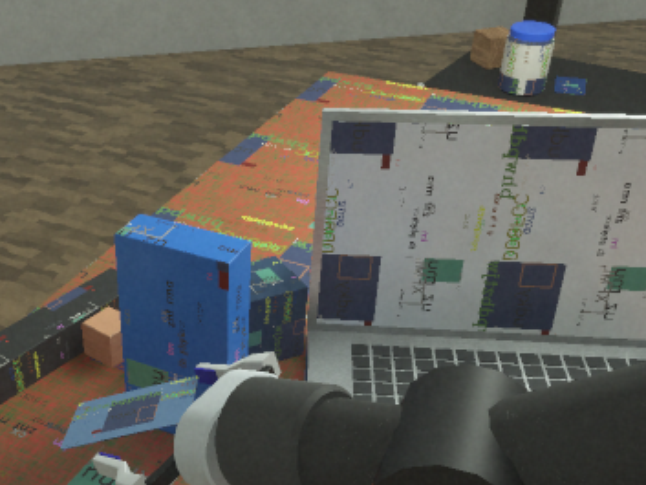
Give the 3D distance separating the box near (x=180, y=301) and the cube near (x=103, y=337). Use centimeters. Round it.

17 centimetres

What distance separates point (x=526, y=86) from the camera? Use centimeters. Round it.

178 centimetres

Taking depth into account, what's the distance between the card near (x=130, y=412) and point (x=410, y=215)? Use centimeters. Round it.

36 centimetres

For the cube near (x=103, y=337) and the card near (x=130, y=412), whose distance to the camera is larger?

the cube

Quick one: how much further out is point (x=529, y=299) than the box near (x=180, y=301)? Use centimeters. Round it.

19 centimetres

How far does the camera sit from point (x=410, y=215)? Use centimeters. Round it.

83 centimetres

